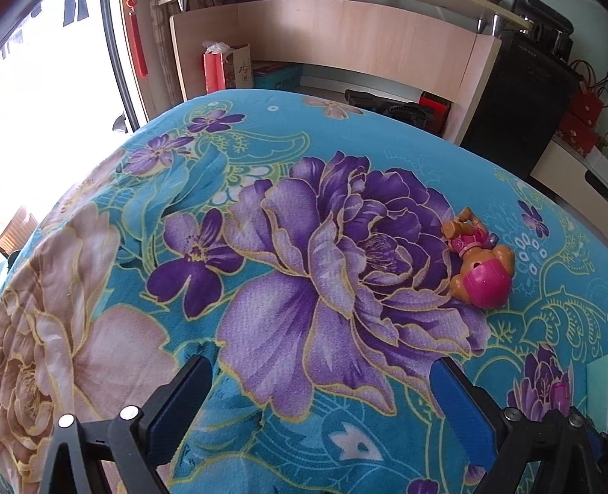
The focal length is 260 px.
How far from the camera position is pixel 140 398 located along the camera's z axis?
4.24 inches

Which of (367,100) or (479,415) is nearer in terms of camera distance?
(479,415)

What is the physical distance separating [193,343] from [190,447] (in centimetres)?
5.9

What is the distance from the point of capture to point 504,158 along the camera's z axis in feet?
2.857

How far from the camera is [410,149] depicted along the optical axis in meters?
0.248

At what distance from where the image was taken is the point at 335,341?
0.134 meters

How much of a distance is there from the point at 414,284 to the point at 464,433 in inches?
4.14

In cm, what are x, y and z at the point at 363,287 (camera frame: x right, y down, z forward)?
(3.6, 2.4, 15.3)

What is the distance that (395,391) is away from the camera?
117mm

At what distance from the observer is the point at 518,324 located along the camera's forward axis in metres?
0.138

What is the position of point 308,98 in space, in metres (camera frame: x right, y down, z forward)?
(0.004, -0.201, 0.311)

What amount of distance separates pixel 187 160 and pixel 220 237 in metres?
0.113

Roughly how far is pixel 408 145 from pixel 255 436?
0.286 m

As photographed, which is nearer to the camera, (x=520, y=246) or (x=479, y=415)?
(x=479, y=415)

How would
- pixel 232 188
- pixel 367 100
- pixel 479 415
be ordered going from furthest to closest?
pixel 367 100
pixel 232 188
pixel 479 415

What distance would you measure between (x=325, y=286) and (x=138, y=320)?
0.391 feet

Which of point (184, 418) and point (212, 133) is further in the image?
point (212, 133)

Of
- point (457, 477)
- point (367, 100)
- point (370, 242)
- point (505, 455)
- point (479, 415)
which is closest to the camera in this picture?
point (505, 455)

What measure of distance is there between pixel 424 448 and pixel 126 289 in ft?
0.670

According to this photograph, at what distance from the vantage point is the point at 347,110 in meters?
0.295

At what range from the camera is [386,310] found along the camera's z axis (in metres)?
0.146

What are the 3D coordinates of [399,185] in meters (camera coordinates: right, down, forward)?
(0.082, -0.055, 0.212)

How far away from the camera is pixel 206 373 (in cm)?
9.9
